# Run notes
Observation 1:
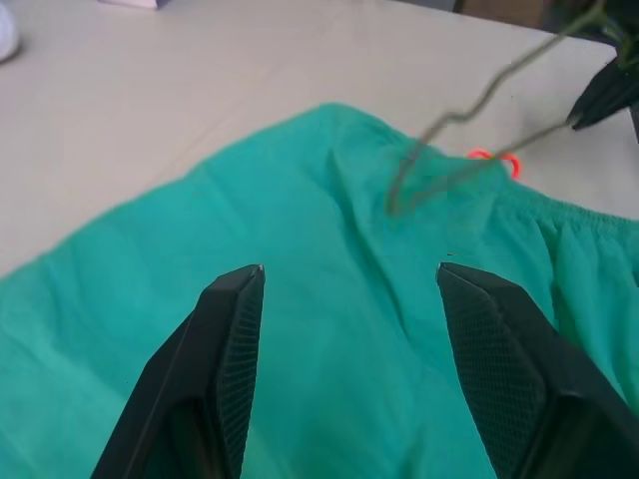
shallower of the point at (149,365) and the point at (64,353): The point at (149,365)
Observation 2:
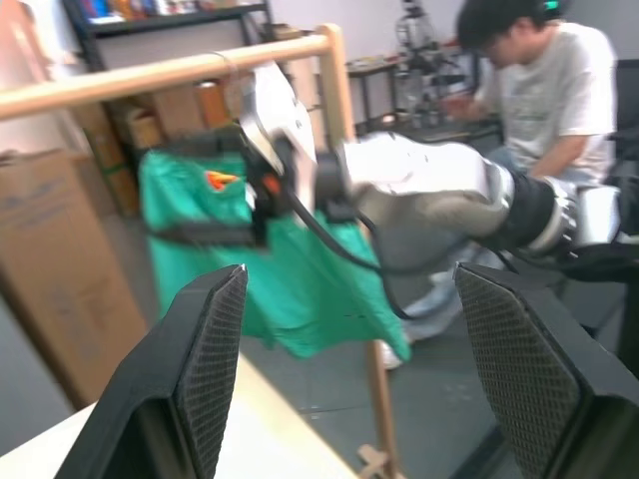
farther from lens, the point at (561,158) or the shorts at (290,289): The point at (561,158)
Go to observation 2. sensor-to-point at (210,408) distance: 72 millimeters
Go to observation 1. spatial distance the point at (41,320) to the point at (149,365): 179 millimeters
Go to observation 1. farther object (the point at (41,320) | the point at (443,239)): The point at (443,239)
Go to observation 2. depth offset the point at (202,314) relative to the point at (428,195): -244 millimeters
